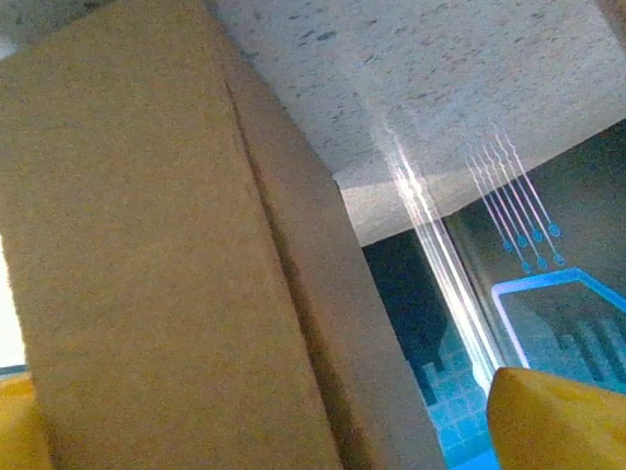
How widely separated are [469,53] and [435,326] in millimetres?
805

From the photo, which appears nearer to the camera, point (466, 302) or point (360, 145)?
point (360, 145)

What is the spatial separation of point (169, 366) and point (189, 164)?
29 mm

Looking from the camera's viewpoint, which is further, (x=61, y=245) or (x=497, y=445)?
(x=497, y=445)

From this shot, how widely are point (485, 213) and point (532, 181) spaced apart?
13.3 cm

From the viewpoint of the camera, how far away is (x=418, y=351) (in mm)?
911

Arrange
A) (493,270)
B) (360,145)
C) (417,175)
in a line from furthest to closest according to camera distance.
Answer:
(493,270) > (417,175) > (360,145)

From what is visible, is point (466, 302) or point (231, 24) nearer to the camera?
point (231, 24)

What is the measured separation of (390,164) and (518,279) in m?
0.566

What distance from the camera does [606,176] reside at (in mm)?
563

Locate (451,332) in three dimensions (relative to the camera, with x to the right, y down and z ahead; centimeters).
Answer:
(25.3, 17.7, 92.8)

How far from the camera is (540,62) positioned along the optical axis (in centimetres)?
21.4

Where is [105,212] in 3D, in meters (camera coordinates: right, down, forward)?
(-0.031, -0.003, 0.072)

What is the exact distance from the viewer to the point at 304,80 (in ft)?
0.466

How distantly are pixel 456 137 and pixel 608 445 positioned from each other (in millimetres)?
250

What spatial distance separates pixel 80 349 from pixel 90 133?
33mm

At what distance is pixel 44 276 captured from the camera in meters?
0.073

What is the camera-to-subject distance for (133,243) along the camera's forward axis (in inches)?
2.82

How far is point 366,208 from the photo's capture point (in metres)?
0.439

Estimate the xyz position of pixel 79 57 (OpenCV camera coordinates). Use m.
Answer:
(-0.037, -0.028, 0.075)

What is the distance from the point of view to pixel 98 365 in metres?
0.072

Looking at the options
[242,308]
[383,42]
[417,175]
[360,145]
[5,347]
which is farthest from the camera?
[5,347]

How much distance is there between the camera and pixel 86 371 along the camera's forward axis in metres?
0.072
